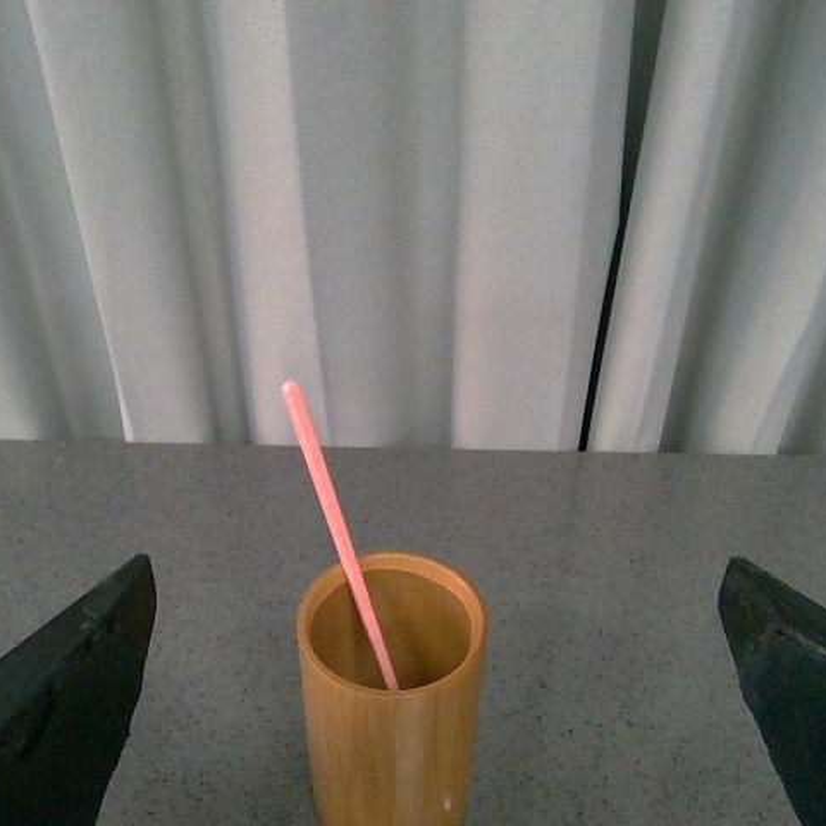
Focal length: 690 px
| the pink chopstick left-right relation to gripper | Left |
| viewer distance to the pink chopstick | 29.6 centimetres |
